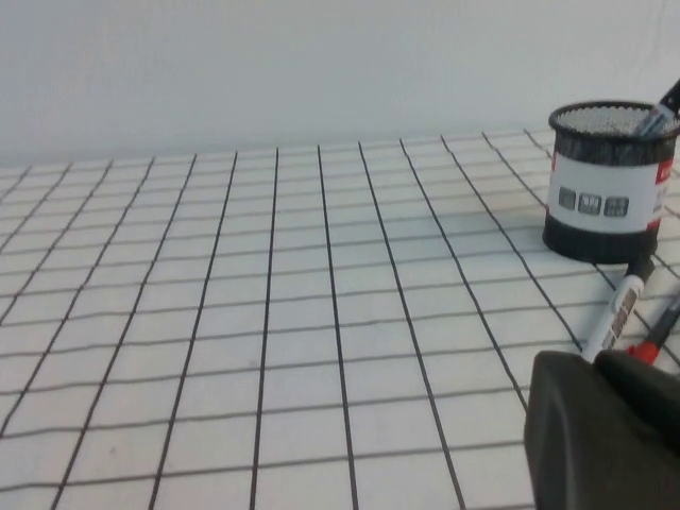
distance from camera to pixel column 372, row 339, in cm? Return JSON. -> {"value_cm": 41.4}
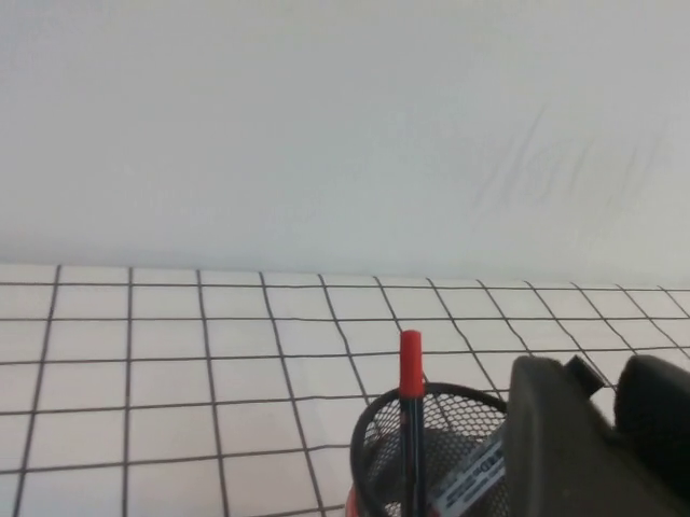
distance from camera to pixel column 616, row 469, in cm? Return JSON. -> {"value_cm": 7.5}
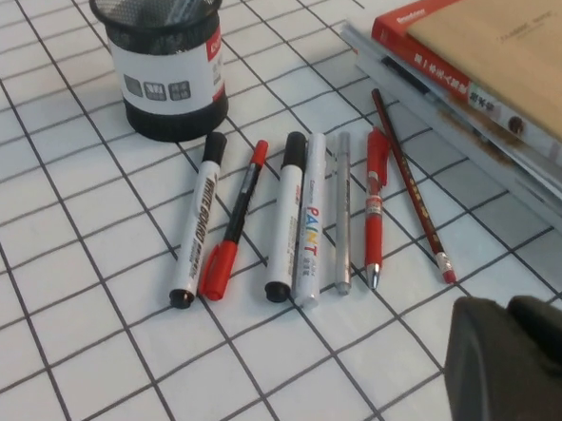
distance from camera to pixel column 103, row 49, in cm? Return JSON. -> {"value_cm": 52.6}
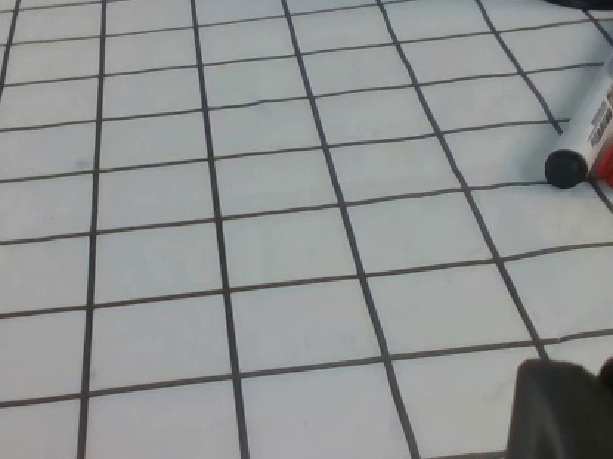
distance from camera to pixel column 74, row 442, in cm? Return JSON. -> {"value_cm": 26.6}
